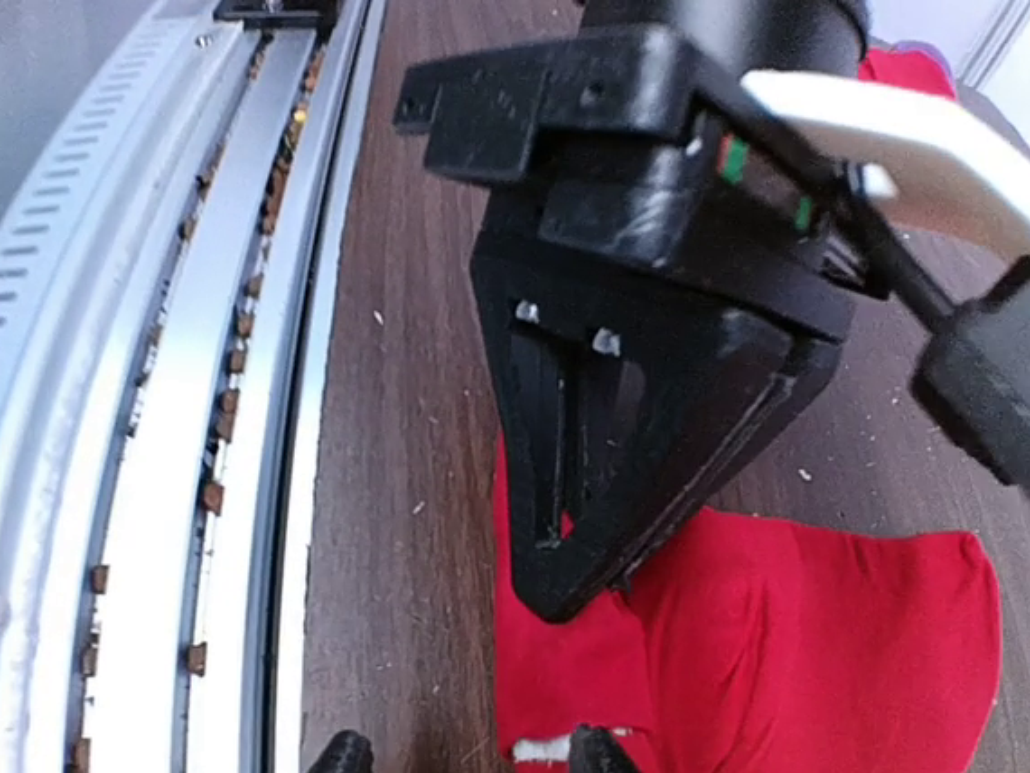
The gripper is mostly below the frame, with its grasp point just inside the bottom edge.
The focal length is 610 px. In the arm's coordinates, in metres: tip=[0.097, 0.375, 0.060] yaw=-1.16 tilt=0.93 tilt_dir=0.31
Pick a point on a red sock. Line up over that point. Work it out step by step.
Red sock: pixel (781, 660)
Spot straight below the gripper: (447, 756)
Offset right in the image ≈ 0.087 m
Offset up in the image ≈ 0.017 m
Image right, in the arm's axes = (cos(yaw), sin(yaw)) = (cos(-1.16), sin(-1.16)) = (0.399, -0.917)
Image up, in the arm's axes = (-sin(yaw), cos(yaw)) = (0.917, 0.399)
Move = offset right × image right + offset up × image up = 0.087 × (0.399, -0.917) + 0.017 × (0.917, 0.399) = (0.050, -0.073) m
Target = tip + move = (0.097, 0.375) + (0.050, -0.073) = (0.147, 0.302) m
Length of the move = √(0.050² + (-0.073)²) = 0.088 m
Already lined up (within 0.02 m)? 0.088 ≥ 0.02, so no
